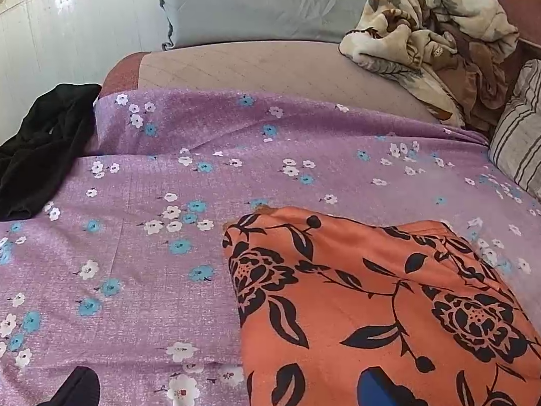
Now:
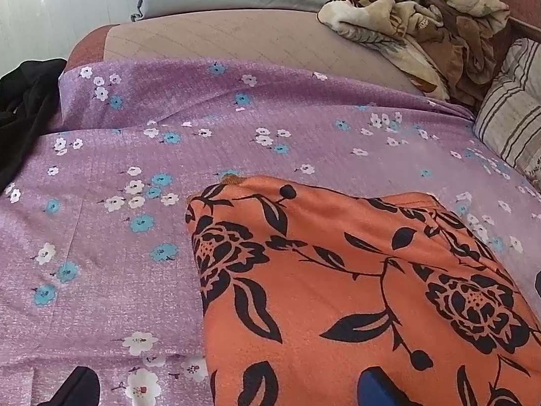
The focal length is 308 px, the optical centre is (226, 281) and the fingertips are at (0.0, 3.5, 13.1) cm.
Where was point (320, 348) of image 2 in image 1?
[340, 353]
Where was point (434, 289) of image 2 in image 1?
[439, 307]
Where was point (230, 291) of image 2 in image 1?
[265, 307]
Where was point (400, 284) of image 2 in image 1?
[410, 302]
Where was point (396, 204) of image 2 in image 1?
[410, 232]
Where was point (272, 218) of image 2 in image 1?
[300, 245]
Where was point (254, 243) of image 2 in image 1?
[285, 266]
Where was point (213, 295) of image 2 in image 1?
[250, 310]
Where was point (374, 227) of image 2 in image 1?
[389, 253]
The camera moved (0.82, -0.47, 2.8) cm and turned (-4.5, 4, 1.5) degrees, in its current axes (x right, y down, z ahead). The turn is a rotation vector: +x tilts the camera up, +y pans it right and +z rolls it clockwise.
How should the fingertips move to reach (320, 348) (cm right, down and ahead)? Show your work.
Match in image 1: (340, 353)
Lens distortion: small
Without the rotation = (340, 353) rotated by (4.5, -4, -1.5) degrees = (316, 324)
Parallax in y = 324 - 348 = -24 px
Pixels from centre = 324 - 281 = 43 px
Depth = (focal length × move down - pixels from centre × move ahead) / parallax = (308 × (-0.47) - 43 × 2.8) / (-24) = (-144.76 - 120.4) / (-24) = -265.16 / (-24) = 11.0 cm
Right of the camera ≈ 3.5 cm
Down from the camera ≈ 2.5 cm
From the fingertips = (right, down, depth) - fingertips = (3.5, 2.5, 11.0) - (0.0, 3.5, 13.1) = (3.5, -1.0, -2.1) cm
Between the fingers? maybe
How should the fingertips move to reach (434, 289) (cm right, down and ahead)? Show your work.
Match in image 1: (439, 307)
Lens distortion: too large to triangulate
Estimated depth ≈ 14.7 cm
Right of the camera ≈ 11.8 cm
Down from the camera ≈ 0.5 cm
From the fingertips = (right, down, depth) - fingertips = (11.8, 0.5, 14.7) - (0.0, 3.5, 13.1) = (11.8, -3.0, 1.6) cm
Between the fingers? no
